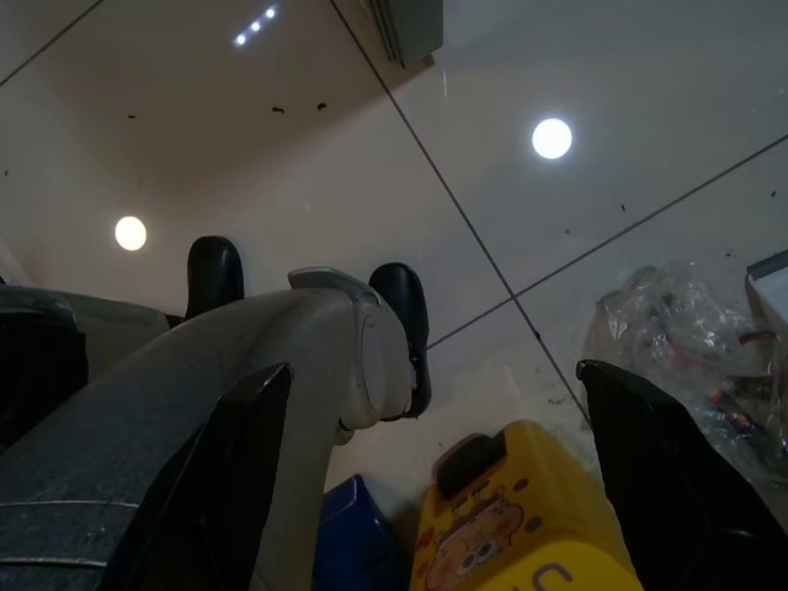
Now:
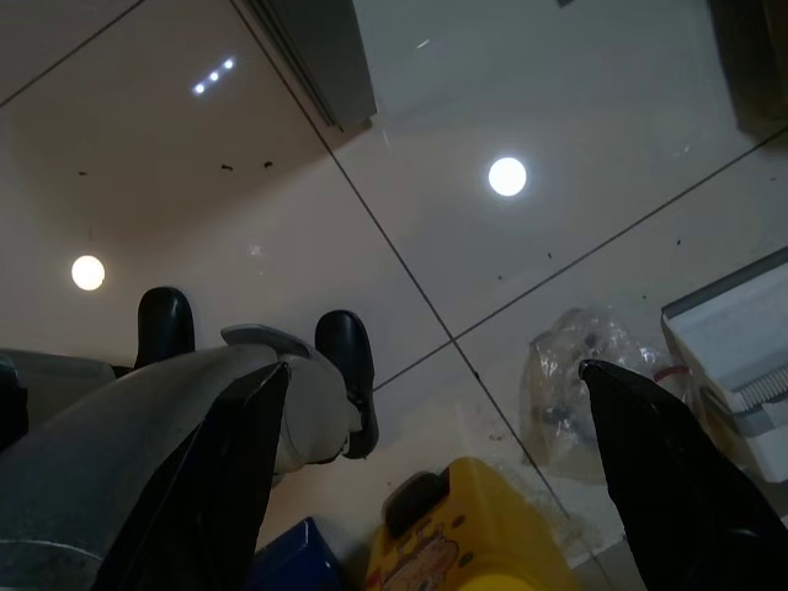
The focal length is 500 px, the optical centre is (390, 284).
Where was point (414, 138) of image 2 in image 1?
[479, 77]
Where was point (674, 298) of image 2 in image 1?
[761, 257]
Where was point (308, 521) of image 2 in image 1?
[356, 478]
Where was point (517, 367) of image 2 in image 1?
[582, 328]
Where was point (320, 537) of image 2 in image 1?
[368, 494]
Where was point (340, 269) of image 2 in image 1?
[395, 219]
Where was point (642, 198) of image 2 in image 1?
[733, 145]
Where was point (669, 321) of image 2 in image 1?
[755, 282]
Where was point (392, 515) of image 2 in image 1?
[443, 476]
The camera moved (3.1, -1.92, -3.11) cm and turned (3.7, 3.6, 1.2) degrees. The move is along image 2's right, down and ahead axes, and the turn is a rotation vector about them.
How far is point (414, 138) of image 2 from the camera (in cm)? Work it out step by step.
In image 1: (479, 77)
Lens distortion: small
With the camera's turn undone = (479, 77) rotated by (-3.7, -3.6, -1.2) degrees = (441, 114)
Parallax in x = 441 - 414 = 27 px
Pixels from centre = 441 - 390 = 51 px
Depth = (focal length * move right - pixels from centre * move ahead) / parallax = (500 * 3.1 - 51 * (-3.11)) / 27 = (1550 - (-158.61)) / 27 = 1708.61 / 27 = 63.3 cm
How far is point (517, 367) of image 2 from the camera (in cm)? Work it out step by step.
In image 1: (582, 328)
Lens distortion: small
With the camera's turn undone = (582, 328) rotated by (-3.7, -3.6, -1.2) degrees = (549, 356)
Parallax in x = 549 - 517 = 32 px
Pixels from centre = 549 - 390 = 159 px
Depth = (focal length * move right - pixels from centre * move ahead) / parallax = (500 * 3.1 - 159 * (-3.11)) / 32 = (1550 - (-494.49)) / 32 = 2044.49 / 32 = 63.9 cm
